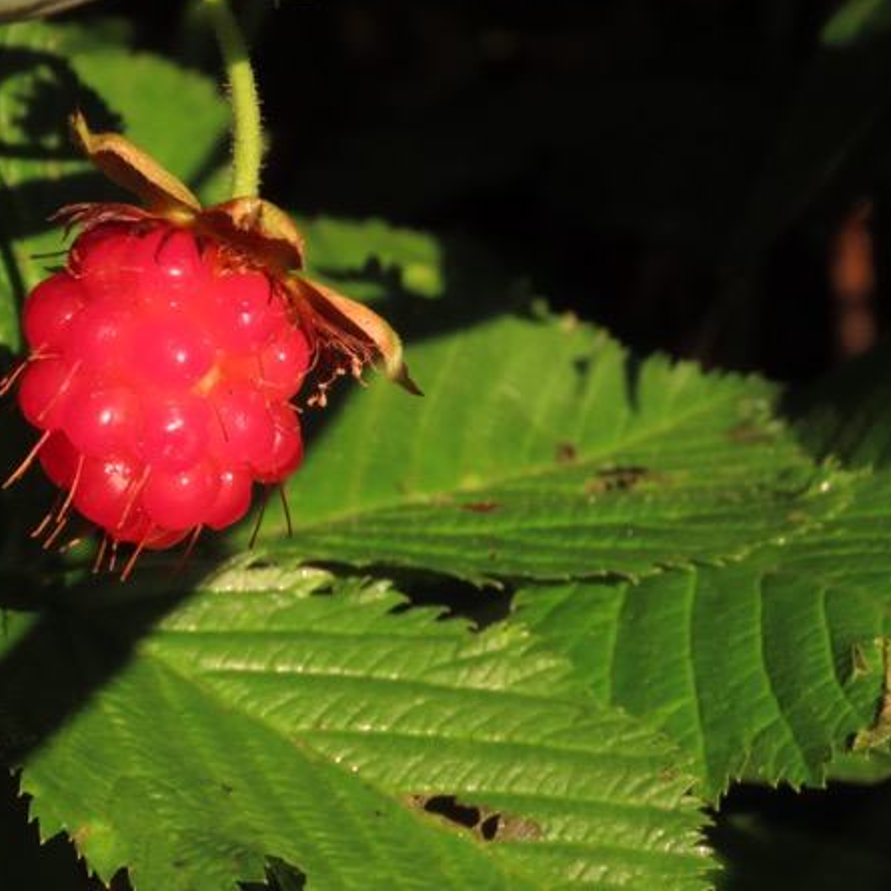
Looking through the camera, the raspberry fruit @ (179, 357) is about 16.0cm away.
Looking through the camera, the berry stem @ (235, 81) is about 15.7cm away.
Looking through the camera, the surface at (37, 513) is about 18.6cm away.
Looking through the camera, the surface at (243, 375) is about 16.1cm away.
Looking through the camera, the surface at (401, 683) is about 18.3cm away.
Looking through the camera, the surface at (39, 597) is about 18.4cm away.
